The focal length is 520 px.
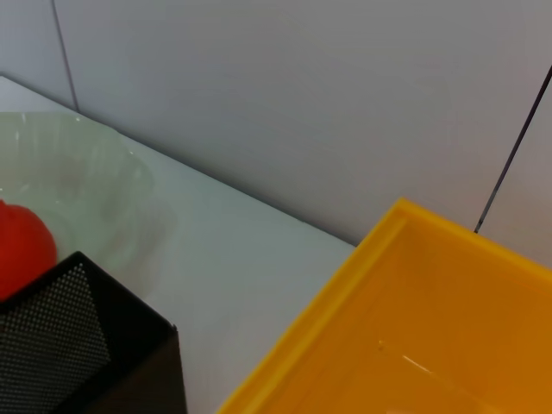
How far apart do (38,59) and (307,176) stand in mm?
302

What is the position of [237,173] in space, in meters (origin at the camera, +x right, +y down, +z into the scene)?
(-0.039, -0.031, 0.459)

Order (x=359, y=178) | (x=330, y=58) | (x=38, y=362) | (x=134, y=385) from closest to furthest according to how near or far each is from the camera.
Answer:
(x=134, y=385)
(x=38, y=362)
(x=330, y=58)
(x=359, y=178)

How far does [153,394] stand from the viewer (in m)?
0.24

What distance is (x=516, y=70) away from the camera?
289 millimetres

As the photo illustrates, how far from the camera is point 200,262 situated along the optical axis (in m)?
0.40

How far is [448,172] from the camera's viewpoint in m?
0.35

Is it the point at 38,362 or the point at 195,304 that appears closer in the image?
the point at 38,362

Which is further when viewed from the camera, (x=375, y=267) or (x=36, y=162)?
(x=36, y=162)

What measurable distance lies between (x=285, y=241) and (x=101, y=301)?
178mm

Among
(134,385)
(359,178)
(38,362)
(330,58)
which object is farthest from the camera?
(359,178)

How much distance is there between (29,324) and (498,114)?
277 millimetres

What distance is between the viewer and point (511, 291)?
28.3cm

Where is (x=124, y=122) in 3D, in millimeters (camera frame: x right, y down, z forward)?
(-150, -82, 501)

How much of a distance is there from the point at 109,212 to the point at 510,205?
0.960 ft

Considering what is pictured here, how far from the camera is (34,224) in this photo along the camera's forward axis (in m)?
0.36

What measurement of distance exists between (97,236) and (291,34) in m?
0.21

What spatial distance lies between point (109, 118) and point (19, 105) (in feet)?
0.33

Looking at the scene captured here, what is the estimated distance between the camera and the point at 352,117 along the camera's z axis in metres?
0.36

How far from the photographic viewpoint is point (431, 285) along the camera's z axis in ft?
1.02

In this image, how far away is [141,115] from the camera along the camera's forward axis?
48.1cm

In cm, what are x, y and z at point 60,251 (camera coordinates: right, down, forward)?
(-16.6, 3.2, 39.5)
